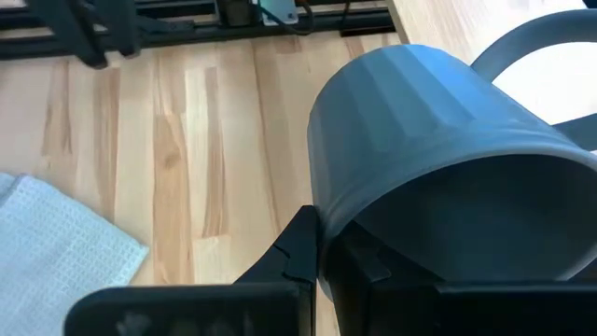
How far into the scene is point [559, 158], counting from the camera?
Answer: 9.0 cm
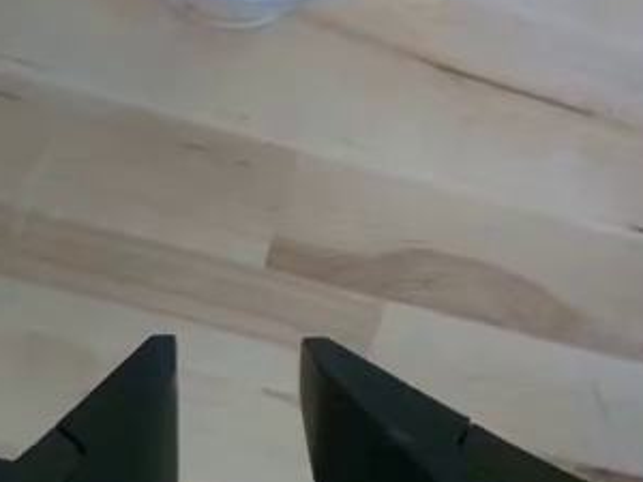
How far into the scene is point [5, 200], counting from the camera?
Answer: 22.8 cm
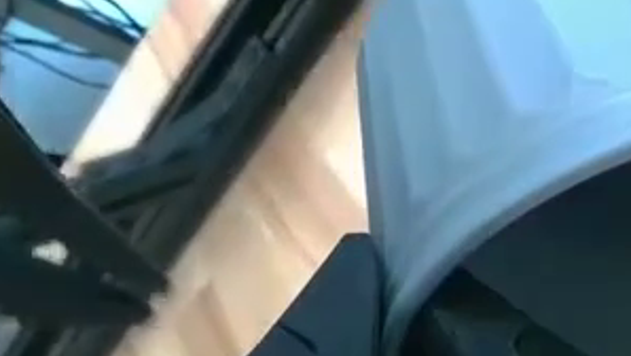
How far into the scene is point [113, 49], counting from the camera?
Answer: 135.9 cm
